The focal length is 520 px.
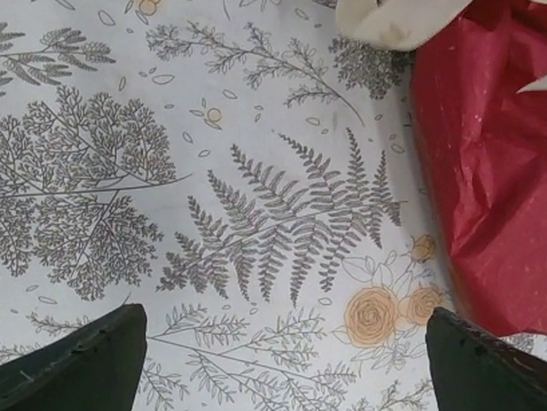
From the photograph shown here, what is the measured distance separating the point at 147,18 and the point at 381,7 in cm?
11.9

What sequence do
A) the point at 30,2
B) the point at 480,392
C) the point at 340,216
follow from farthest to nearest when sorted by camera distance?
the point at 340,216, the point at 30,2, the point at 480,392

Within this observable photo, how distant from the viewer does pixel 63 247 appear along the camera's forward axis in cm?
26.7

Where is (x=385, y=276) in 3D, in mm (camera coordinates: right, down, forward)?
(72, 46, 332)

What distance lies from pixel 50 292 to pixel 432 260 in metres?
0.234

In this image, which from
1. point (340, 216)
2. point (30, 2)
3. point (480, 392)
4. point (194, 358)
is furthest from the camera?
point (340, 216)

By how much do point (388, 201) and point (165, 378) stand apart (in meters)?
0.172

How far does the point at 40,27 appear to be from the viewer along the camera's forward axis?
258 mm

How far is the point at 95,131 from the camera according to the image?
10.60 inches

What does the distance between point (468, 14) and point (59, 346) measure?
9.14 inches

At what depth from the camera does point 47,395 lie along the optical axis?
3.47 inches

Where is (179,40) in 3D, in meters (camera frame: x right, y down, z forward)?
(-0.049, -0.085, 0.280)

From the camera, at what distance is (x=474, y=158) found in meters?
0.276

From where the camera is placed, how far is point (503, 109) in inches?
10.70

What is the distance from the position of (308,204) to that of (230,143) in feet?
0.191

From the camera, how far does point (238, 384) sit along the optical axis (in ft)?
0.998

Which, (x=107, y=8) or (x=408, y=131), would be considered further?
(x=408, y=131)

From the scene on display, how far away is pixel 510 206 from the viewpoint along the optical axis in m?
0.280

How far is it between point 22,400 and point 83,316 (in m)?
0.203

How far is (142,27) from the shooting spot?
273mm

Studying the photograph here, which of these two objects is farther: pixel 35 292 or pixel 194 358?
pixel 194 358

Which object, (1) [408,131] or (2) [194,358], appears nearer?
(2) [194,358]

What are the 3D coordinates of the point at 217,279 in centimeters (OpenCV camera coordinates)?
(-3.2, 4.2, 29.5)
